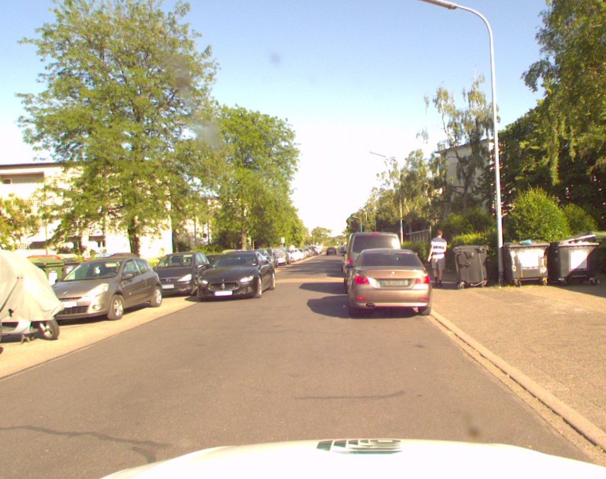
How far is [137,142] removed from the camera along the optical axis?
32.2 metres

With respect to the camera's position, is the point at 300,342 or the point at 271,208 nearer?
the point at 300,342

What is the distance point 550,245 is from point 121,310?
38.9ft

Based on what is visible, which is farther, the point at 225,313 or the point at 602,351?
the point at 225,313

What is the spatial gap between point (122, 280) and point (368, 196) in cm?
6162

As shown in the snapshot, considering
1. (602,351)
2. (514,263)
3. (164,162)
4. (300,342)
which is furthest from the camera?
(164,162)

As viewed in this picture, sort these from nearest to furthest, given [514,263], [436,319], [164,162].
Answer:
[436,319] → [514,263] → [164,162]

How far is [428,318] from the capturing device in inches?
411

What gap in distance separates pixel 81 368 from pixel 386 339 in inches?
174

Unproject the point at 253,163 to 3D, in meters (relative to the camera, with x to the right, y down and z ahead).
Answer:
(-6.57, -10.59, 73.43)

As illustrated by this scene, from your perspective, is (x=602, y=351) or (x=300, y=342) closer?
(x=602, y=351)

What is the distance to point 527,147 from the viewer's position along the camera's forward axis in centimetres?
4656

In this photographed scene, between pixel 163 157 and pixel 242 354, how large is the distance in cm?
2728

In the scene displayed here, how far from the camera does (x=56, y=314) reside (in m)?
9.96

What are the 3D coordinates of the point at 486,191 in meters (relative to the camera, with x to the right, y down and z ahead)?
(22.86, -5.86, 61.58)

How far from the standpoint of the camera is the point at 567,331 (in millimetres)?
7701

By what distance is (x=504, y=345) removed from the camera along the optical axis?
7256 millimetres

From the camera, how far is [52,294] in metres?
9.93

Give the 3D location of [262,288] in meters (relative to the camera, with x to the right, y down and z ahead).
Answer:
(-1.18, 1.54, 16.33)

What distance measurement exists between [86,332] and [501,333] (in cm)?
803

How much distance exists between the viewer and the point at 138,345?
8.70 meters

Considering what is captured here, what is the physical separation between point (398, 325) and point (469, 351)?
2.48 meters

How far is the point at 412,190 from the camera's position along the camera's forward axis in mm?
38400
